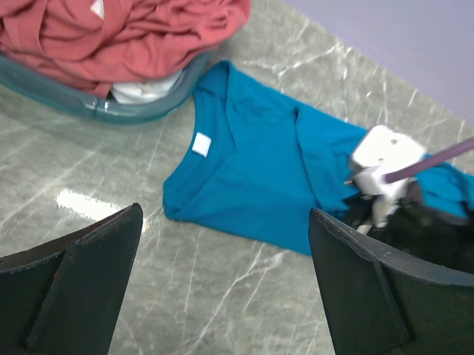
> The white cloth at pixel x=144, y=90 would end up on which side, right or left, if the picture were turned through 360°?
left
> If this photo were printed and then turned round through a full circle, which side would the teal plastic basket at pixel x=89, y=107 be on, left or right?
left
